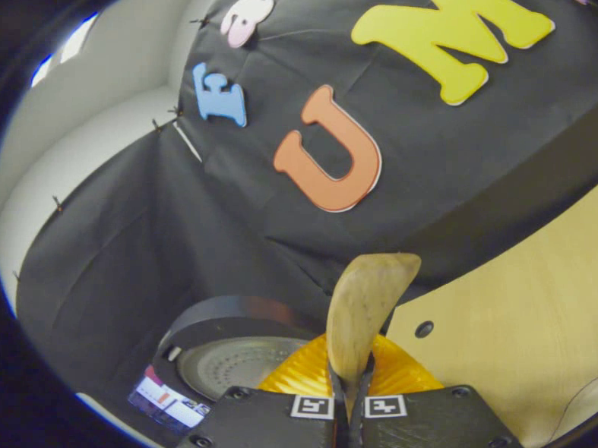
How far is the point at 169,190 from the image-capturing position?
0.903 metres

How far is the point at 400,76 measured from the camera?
40.8 cm

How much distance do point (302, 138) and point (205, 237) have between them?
1.683 feet

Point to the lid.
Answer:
[227,350]

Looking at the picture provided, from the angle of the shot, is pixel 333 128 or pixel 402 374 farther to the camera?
pixel 333 128

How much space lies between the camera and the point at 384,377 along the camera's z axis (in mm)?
79

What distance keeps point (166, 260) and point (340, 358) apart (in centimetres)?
96.2

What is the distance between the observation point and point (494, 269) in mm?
414

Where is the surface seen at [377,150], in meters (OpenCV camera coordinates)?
(0.179, -0.201, 0.549)

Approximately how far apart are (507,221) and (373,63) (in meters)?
0.516

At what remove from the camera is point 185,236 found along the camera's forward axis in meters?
0.862

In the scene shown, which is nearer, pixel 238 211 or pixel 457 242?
pixel 457 242

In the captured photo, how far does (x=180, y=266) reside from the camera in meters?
0.862

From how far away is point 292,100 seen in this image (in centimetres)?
60.1

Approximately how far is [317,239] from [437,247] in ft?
1.270

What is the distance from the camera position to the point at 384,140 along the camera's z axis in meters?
0.524

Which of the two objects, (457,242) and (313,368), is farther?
(457,242)

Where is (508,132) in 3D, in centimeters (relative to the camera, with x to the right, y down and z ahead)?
(39.7, -22.1, 33.2)
